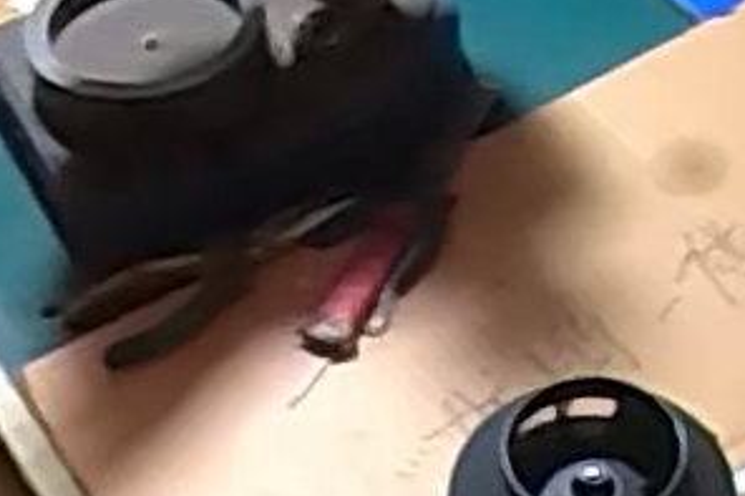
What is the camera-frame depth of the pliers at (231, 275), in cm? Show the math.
Opposite edges: (65, 331), (446, 207)
Real size across the view ≈ 20.8 cm
Size in the image = sqrt((446 - 65)^2 + (331 - 207)^2) = 401 px
Focal length ≈ 1610 px
Depth = focal length * real size / size in the image = 1610 * 20.8 / 401 = 83.5 cm
